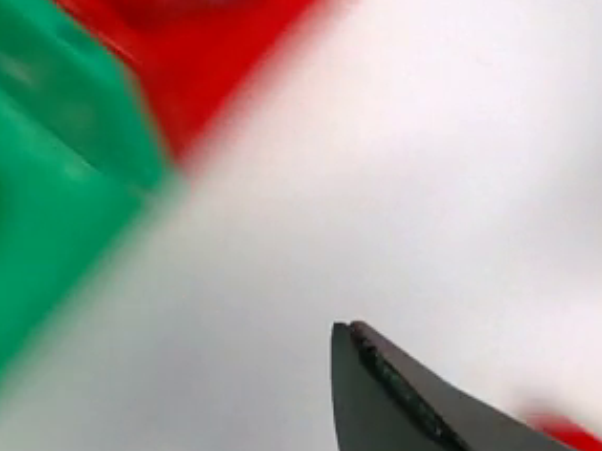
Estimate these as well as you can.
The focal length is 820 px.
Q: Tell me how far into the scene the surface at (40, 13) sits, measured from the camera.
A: 0.256 m
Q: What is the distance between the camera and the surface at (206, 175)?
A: 0.351 m
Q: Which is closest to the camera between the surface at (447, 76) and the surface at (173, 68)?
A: The surface at (173, 68)
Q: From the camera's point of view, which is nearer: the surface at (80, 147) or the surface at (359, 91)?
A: The surface at (80, 147)
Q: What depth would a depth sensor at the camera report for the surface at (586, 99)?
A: 0.433 m
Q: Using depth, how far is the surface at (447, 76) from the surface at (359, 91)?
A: 0.048 m
